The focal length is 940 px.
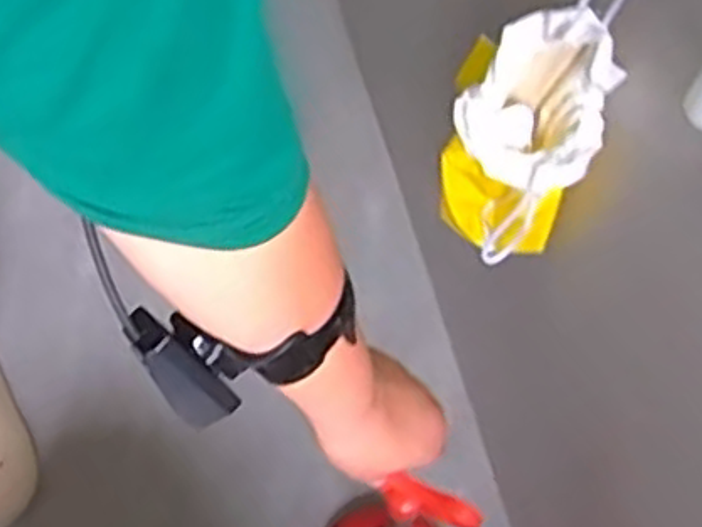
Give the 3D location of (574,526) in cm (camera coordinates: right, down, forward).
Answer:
(21.4, 26.1, 100.1)

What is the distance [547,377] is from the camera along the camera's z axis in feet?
3.271

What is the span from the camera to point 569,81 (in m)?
0.693

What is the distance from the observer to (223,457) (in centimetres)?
111.1

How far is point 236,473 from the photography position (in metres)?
1.109

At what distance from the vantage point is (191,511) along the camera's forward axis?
1.117 meters

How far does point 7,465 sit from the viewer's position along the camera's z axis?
1056 mm

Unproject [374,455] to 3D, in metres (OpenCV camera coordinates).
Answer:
(0.010, 0.113, 0.571)

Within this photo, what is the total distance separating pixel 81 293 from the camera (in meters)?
1.144

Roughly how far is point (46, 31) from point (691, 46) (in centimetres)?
46.2

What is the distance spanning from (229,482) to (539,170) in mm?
593

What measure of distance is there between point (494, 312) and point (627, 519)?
9.62 inches

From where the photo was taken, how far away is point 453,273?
1116 mm

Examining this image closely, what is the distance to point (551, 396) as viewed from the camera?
1.001 metres

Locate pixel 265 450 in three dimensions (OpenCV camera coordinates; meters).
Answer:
(-0.106, 0.216, 1.095)
